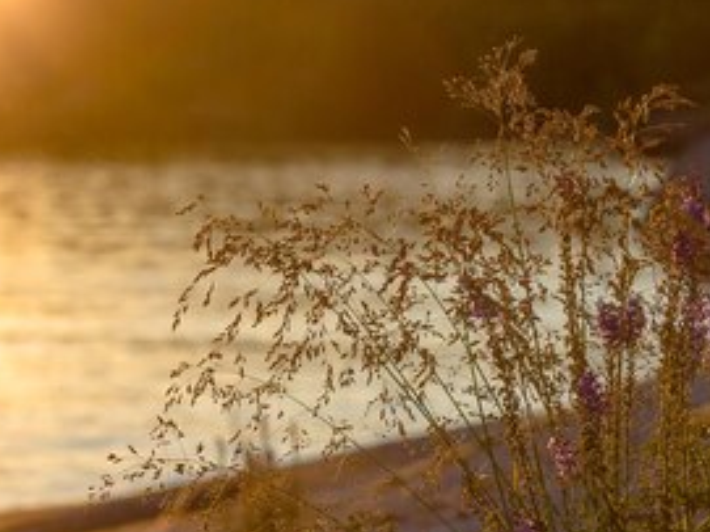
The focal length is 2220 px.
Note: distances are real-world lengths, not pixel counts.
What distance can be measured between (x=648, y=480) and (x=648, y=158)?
0.78 meters

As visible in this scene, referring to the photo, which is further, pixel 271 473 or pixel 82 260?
pixel 82 260

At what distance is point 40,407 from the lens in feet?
92.0

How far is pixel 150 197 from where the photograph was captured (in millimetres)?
64282

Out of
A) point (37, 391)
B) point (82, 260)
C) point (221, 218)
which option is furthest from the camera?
point (82, 260)

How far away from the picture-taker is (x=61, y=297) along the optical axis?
136 ft

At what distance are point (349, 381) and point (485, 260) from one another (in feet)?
1.54

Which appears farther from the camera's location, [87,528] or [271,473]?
[87,528]

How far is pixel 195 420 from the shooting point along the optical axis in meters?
23.7

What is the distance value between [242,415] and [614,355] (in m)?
19.4

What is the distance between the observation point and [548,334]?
5314 mm

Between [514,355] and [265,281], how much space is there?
3451cm

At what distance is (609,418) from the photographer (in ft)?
17.1

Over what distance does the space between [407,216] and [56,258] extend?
44.1 meters

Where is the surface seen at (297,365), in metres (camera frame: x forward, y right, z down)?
(4.82, -0.13, 0.22)

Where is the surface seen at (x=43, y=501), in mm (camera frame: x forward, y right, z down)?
(21660, -3042, 2300)

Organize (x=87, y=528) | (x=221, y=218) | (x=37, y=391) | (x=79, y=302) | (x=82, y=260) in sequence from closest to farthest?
(x=221, y=218) → (x=87, y=528) → (x=37, y=391) → (x=79, y=302) → (x=82, y=260)

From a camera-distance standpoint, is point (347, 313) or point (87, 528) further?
point (87, 528)

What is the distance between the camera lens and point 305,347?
4848 millimetres

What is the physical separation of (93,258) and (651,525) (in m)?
43.5

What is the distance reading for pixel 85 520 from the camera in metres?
18.8

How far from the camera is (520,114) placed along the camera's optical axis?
196 inches

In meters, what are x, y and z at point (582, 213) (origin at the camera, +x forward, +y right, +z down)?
(5.01, 0.51, -0.12)
